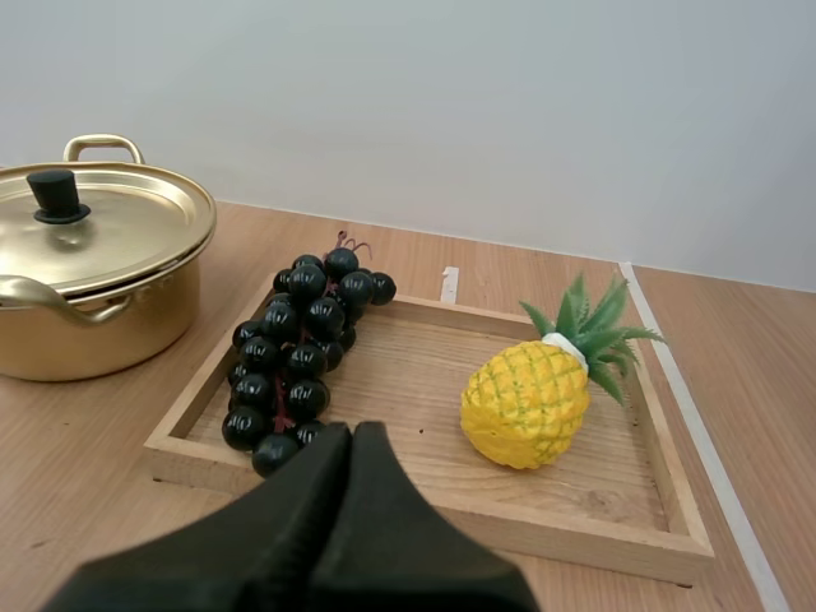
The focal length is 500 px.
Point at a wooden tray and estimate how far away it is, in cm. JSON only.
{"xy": [613, 506], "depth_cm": 24.8}
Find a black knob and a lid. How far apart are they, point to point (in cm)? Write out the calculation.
Black knob: at (52, 185), depth ≈ 27.3 cm
Lid: at (86, 226), depth ≈ 28.5 cm
Gap across the image ≈ 2.3 cm
Depth gap = 28.5 - 27.3 = 1.2 cm
Straight-line distance = √(gap across the image² + depth gap²) = √(2.3² + 1.2²) = 2.6 cm
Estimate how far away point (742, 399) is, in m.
0.337
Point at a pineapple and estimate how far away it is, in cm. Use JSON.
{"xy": [525, 400], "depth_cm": 22.8}
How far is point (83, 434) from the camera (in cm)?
26.2
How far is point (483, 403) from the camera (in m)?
0.236
